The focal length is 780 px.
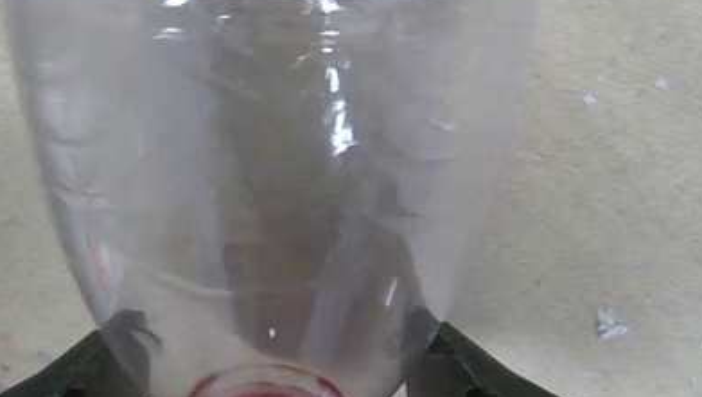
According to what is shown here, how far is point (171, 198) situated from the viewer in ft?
0.469

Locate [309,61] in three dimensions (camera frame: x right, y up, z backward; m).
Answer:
(-0.007, 0.022, -0.129)

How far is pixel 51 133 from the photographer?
0.485 feet

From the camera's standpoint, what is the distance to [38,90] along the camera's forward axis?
5.71 inches

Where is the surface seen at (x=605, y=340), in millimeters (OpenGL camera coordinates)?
(47, -26, -147)

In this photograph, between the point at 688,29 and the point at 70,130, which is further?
the point at 70,130

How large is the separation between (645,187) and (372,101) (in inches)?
1.87

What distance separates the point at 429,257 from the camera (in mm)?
143

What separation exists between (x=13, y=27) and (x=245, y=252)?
2.37 inches

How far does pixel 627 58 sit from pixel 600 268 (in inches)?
1.48

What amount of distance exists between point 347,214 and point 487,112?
0.030 meters

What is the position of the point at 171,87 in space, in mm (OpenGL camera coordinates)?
(-32, 20, -136)

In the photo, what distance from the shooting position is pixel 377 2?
12.5 cm

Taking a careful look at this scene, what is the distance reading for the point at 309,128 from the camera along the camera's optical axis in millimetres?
134

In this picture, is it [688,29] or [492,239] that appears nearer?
[688,29]

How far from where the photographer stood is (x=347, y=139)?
0.439 feet

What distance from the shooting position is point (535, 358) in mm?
152

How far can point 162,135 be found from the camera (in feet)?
0.457

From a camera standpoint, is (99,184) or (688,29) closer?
(688,29)

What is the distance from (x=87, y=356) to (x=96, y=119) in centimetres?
4.9

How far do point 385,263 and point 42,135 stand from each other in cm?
7.2
